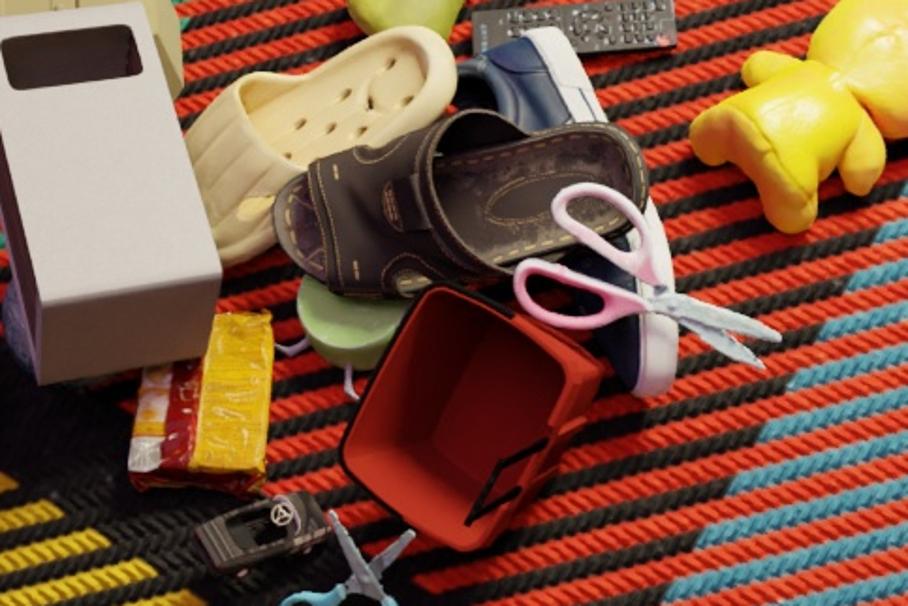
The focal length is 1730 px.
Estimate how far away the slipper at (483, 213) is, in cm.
111.3
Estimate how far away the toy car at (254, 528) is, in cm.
113.0
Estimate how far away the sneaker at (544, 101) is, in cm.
117.2
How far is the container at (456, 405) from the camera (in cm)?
105.1
